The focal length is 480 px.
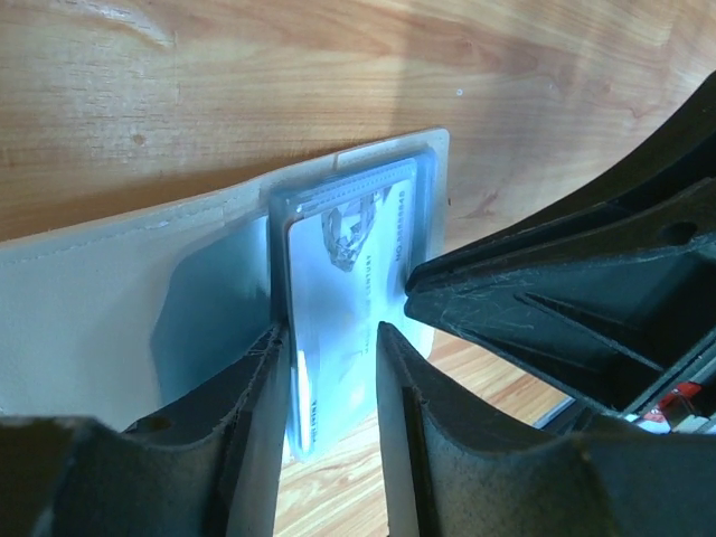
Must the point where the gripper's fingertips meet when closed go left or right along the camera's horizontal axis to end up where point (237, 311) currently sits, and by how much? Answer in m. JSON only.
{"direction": "left", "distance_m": 0.027}

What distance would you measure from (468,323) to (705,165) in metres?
0.086

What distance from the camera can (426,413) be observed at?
81mm

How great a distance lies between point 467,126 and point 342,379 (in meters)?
0.108

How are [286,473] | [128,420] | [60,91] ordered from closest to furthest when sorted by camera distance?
[60,91] → [128,420] → [286,473]

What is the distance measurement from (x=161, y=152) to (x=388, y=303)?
94 millimetres

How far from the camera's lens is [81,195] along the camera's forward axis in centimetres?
10.3

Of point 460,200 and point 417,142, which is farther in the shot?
point 460,200

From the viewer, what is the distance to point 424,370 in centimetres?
10.4

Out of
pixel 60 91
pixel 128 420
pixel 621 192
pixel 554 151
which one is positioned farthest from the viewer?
pixel 554 151

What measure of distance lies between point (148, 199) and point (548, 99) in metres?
0.189

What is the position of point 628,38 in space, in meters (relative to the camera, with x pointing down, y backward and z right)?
(-0.122, -0.261, 0.143)

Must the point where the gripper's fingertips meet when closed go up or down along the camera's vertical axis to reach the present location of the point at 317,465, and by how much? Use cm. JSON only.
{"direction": "down", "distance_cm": 6.7}

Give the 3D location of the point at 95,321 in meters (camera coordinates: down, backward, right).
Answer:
(0.013, -0.112, -0.063)

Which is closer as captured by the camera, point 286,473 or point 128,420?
point 128,420

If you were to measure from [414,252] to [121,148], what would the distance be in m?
0.104

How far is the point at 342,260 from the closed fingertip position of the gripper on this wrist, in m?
0.022

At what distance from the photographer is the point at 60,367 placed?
0.361 ft

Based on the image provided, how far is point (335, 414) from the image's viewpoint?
6.80 inches

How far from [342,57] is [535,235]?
8.3cm

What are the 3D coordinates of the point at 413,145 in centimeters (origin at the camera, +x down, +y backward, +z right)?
(-4.3, -17.2, 1.9)

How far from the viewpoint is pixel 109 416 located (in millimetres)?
121

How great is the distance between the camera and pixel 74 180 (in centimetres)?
10.1

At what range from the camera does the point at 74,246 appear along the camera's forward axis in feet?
0.344

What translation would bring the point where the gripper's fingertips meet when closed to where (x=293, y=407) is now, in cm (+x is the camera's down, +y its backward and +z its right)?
(2.8, -1.2, -1.4)

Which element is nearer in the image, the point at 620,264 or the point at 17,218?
the point at 17,218

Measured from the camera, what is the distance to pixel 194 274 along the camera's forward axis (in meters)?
0.126
